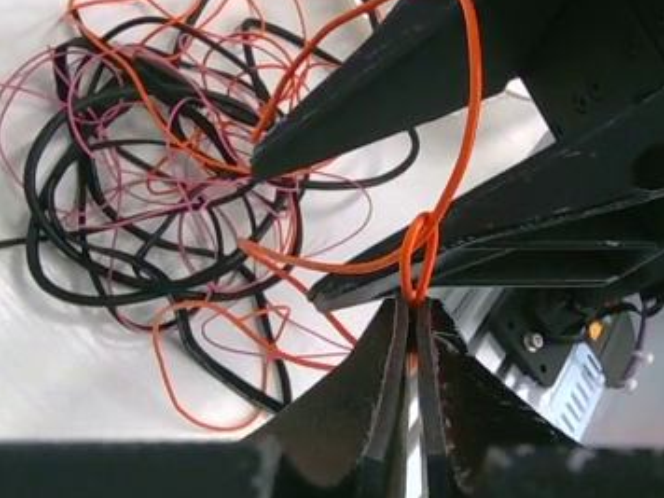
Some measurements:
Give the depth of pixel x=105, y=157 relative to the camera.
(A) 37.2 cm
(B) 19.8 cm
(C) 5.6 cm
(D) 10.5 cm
A
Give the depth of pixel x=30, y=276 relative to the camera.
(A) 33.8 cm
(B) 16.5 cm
A
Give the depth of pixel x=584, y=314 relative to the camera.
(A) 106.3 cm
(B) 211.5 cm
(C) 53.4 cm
C
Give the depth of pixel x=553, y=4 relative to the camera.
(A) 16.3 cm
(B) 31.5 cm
A
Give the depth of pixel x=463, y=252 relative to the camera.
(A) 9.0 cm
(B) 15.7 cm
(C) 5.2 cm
B
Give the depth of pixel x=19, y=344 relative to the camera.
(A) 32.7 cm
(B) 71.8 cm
A
